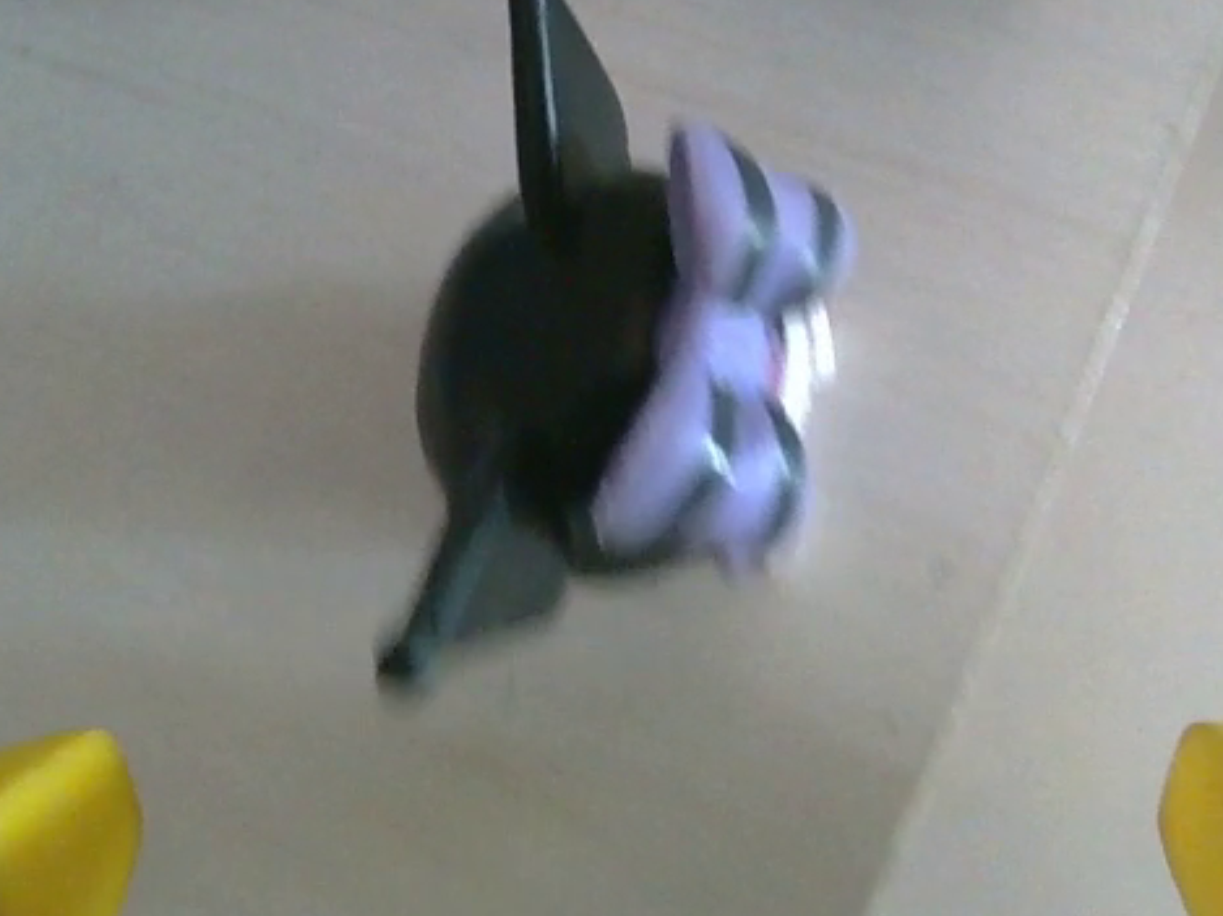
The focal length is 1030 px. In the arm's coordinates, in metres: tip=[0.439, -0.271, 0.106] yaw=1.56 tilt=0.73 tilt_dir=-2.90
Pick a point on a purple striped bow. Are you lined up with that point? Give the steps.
Purple striped bow: at (700, 408)
Spot straight below the gripper: (689, 762)
Error right in the image: about 0.011 m
Error up in the image: about 0.027 m
Image right, in the arm's axes = (cos(yaw), sin(yaw)) = (cos(1.56), sin(1.56)) = (0.011, 1.000)
Image up, in the arm's axes = (-sin(yaw), cos(yaw)) = (-1.000, 0.011)
Move = error right * image right + error up * image up = 0.011 * (0.011, 1.000) + 0.027 * (-1.000, 0.011) = (-0.027, 0.011) m
New position = tip + move = (0.439, -0.271) + (-0.027, 0.011) = (0.412, -0.260) m
Length of the move = sqrt((-0.027)^2 + 0.011^2) = 0.029 m
Lined up (within 0.02 m)? 0.029 >= 0.02, so no
